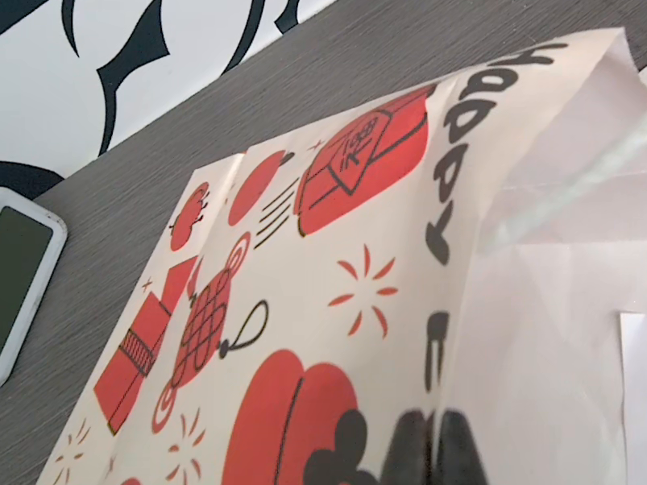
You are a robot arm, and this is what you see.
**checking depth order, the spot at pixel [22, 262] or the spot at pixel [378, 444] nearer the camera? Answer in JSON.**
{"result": "spot at pixel [378, 444]"}

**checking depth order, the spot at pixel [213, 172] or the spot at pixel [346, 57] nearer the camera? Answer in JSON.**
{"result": "spot at pixel [213, 172]"}

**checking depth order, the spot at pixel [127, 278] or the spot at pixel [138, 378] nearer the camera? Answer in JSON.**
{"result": "spot at pixel [138, 378]"}

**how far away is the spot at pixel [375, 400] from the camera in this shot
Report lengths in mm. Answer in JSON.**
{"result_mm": 102}

